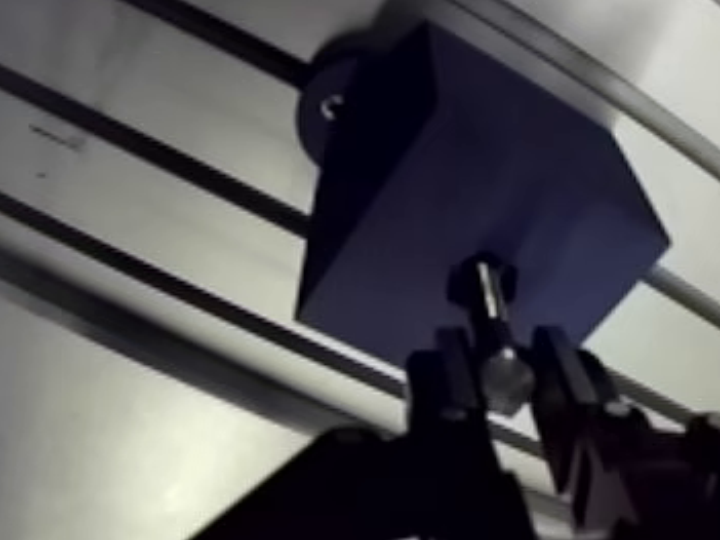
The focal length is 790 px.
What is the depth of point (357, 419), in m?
0.337
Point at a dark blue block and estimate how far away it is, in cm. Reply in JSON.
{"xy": [472, 169], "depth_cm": 18.8}
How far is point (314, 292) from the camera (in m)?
0.209
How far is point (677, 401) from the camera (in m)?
0.326
